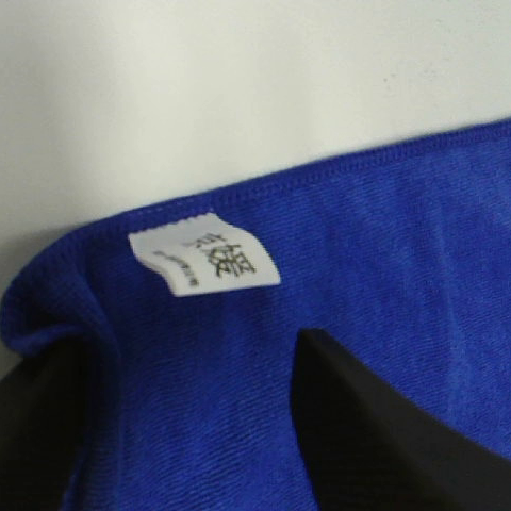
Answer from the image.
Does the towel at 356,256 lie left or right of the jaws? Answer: right
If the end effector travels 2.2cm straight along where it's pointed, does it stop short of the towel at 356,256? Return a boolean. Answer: True
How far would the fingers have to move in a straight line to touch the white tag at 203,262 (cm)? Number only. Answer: 2.8
